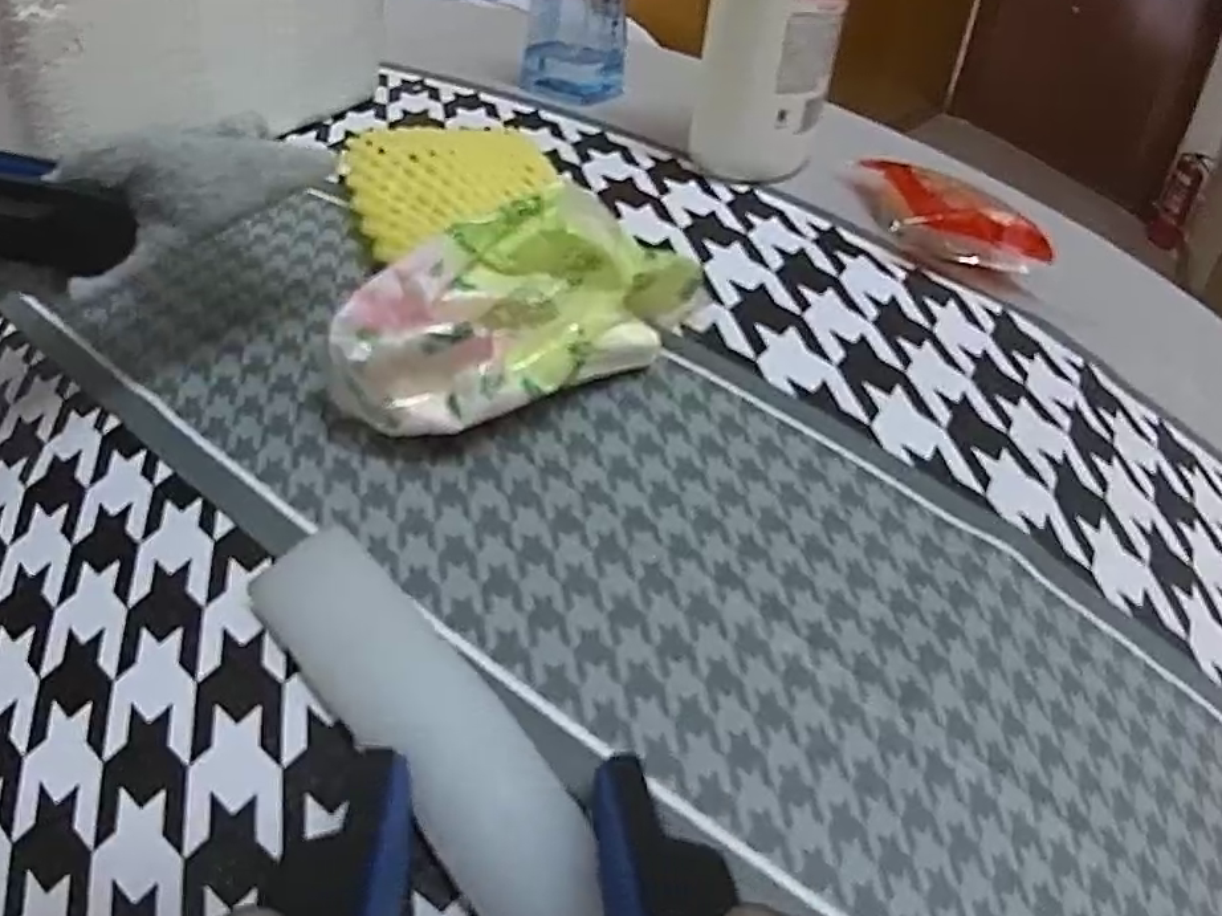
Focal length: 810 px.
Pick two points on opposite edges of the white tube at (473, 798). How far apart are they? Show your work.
Physical size ≈ 2.3 cm
Edges: (424, 834), (539, 751)
Size in the image = √((539 − 424)² + (834 − 751)²) = 142 px
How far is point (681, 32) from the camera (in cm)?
117.1
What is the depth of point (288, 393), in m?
0.191
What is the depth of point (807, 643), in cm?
15.2
